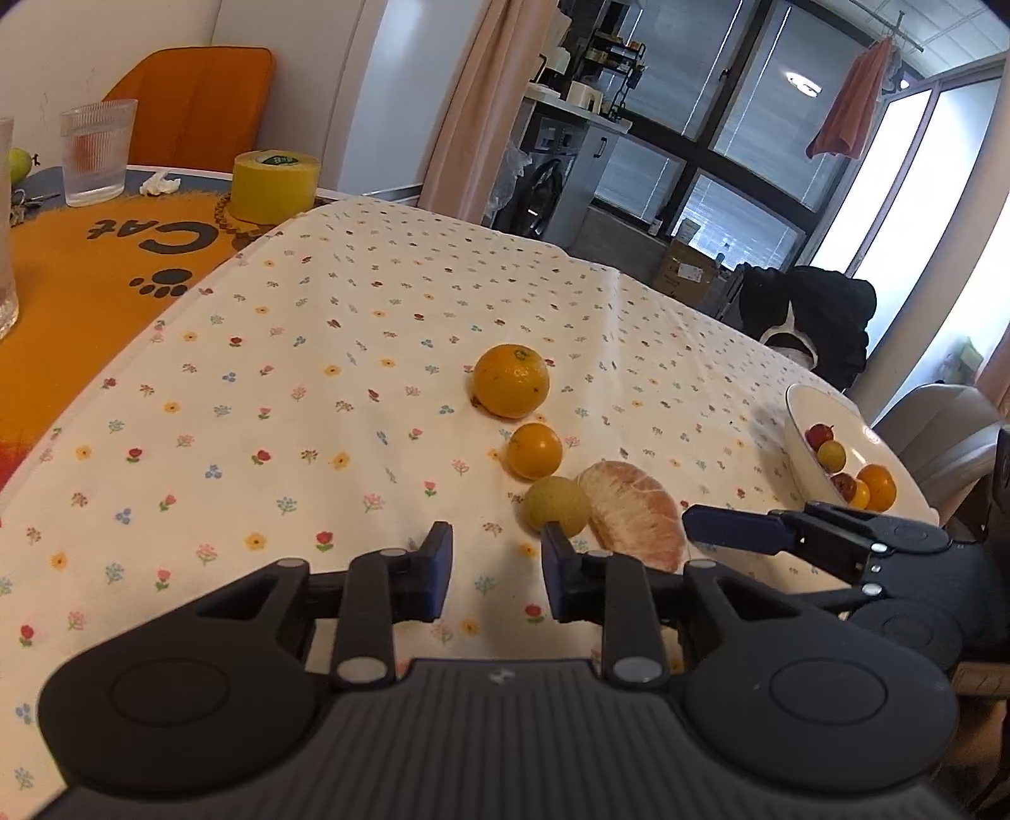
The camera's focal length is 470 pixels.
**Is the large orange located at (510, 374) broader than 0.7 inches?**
yes

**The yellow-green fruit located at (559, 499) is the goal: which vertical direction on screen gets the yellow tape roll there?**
down

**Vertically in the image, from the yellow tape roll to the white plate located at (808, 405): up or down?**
down

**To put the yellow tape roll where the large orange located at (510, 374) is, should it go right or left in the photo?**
right

